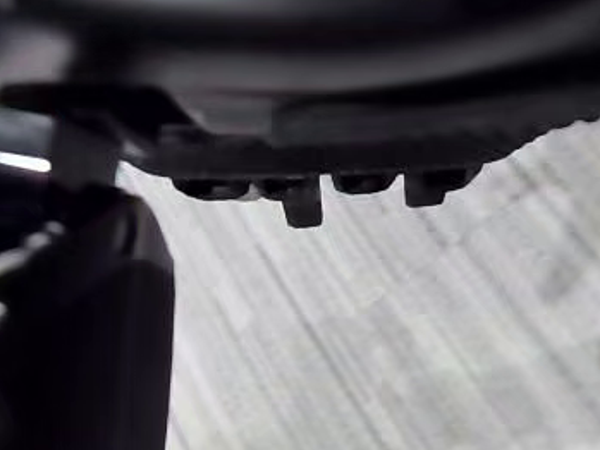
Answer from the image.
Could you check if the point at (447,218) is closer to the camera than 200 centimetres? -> yep
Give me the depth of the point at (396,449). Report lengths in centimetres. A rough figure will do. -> around 66 centimetres
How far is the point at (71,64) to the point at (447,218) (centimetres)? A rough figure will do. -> around 64 centimetres
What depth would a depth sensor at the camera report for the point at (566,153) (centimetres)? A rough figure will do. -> around 60 centimetres
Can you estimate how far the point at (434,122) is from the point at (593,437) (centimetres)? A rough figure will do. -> around 64 centimetres
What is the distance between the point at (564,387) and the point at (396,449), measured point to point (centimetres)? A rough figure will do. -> around 22 centimetres
